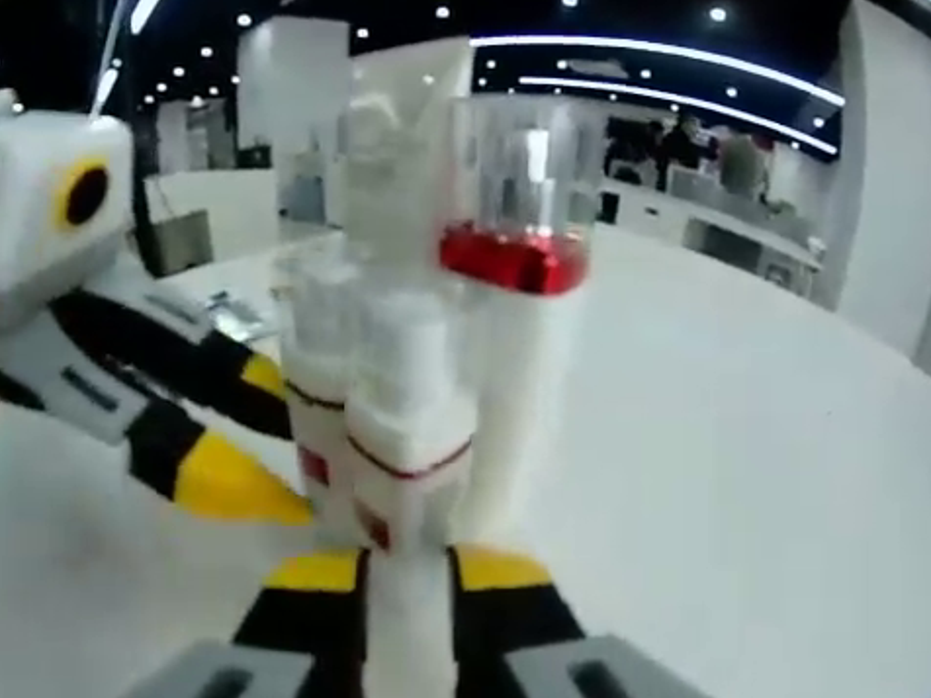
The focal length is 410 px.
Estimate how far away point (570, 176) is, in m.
0.09
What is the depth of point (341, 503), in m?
0.14
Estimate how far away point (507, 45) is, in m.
3.57
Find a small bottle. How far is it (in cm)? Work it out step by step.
Location: (409, 407)
Edge pixels: (347, 419), (474, 419)
Span in the image = 474 - 347 = 127 px
Actual span ≈ 3.2 cm
Distance from the camera = focal length · actual span / span in the image = 410 · 3.2 / 127 = 10.3 cm
